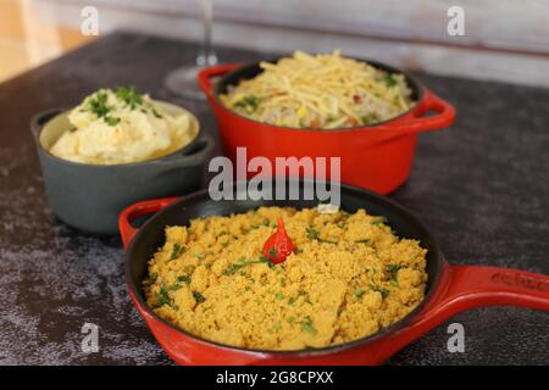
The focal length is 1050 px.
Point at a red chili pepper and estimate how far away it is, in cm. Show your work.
Pixel: (278, 245)
Edge pixels: (273, 263), (283, 222)
Span in the image = √((283 - 273)² + (263 - 222)²) = 42 px
Physical span ≈ 2.6 cm
Depth = focal length × physical span / span in the image = 1050 × 2.6 / 42 = 65.0 cm
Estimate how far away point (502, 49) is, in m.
1.053
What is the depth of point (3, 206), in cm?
78.9
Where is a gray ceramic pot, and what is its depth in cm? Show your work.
Pixel: (114, 180)
Edge pixels: (45, 178), (201, 176)
Span in the image = √((201 - 45)² + (178 - 176)²) = 156 px
Physical span ≈ 10.7 cm
Depth = focal length × physical span / span in the image = 1050 × 10.7 / 156 = 72.0 cm
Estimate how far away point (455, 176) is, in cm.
84.7
